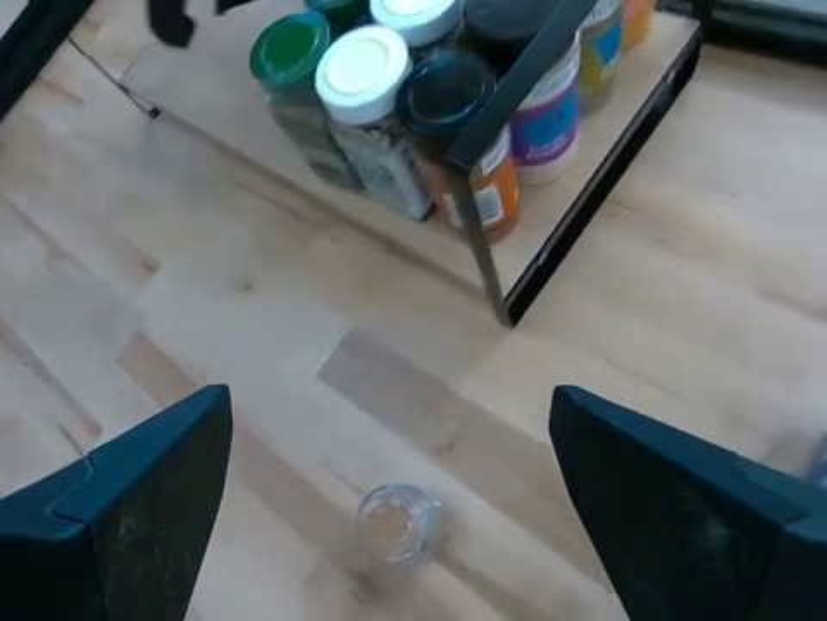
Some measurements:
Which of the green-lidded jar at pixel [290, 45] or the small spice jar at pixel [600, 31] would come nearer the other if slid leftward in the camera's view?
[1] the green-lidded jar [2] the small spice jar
2
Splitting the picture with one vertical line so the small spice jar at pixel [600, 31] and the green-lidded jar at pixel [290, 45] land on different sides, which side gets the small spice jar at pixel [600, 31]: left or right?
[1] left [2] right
2
